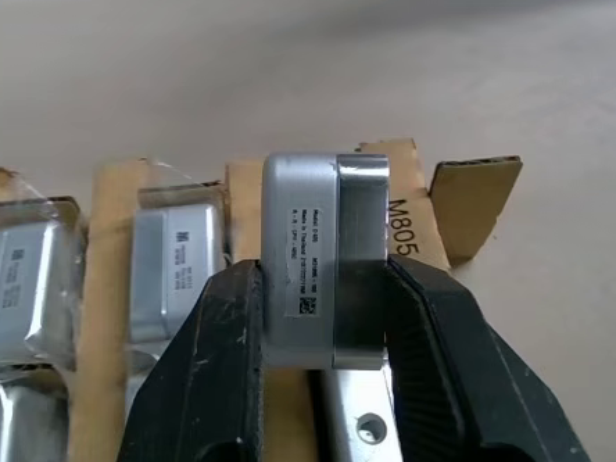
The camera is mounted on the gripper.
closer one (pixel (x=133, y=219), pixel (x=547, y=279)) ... pixel (x=133, y=219)
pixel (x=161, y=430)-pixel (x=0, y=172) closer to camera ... pixel (x=161, y=430)
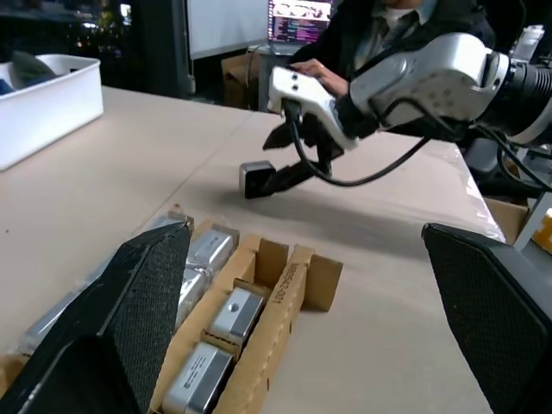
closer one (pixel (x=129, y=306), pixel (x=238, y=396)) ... pixel (x=129, y=306)
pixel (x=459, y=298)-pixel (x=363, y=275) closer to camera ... pixel (x=459, y=298)
